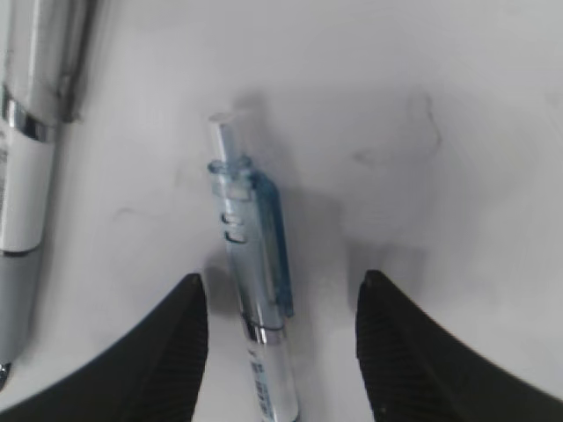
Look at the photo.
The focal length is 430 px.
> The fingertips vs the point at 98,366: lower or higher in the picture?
higher
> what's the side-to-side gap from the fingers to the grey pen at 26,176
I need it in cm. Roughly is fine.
left 6
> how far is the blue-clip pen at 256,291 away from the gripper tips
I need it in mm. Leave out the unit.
10
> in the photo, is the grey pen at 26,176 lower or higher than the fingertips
higher
